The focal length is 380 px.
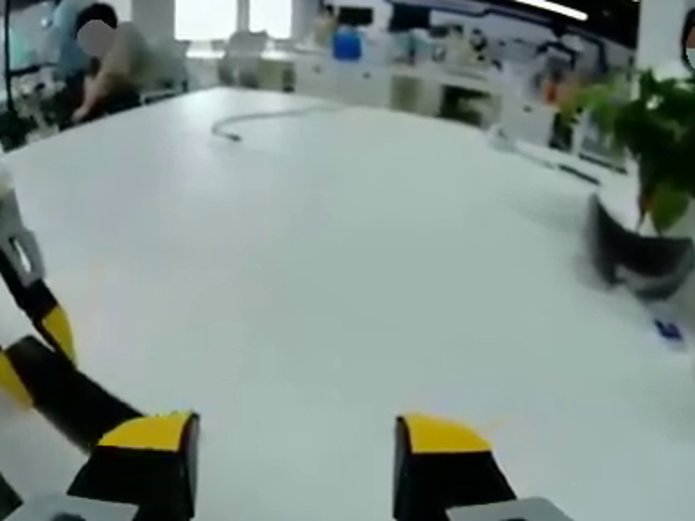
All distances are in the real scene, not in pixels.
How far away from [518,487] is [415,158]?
596mm

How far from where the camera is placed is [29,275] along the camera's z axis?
0.182m

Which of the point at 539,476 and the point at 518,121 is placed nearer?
the point at 539,476

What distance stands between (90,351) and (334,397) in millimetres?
183

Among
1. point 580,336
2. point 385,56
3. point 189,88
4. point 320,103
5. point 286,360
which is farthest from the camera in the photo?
point 385,56

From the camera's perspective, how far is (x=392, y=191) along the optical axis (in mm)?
540

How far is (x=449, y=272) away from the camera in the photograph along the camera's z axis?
383 millimetres

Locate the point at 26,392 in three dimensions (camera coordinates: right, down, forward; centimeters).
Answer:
(-20.5, 9.4, 17.2)

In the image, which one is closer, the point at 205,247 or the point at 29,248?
the point at 29,248

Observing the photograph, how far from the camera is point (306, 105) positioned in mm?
1022

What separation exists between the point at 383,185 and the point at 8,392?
0.514 meters

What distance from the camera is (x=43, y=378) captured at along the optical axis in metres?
0.189

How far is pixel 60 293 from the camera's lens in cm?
27.3

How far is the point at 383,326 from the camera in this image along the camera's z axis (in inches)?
12.02

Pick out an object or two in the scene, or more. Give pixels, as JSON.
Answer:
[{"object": "potted plant", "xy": [685, 157]}]

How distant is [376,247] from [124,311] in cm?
25.8

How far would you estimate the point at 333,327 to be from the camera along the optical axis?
0.297m

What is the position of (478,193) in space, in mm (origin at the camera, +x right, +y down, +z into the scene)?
(211, -103, 575)
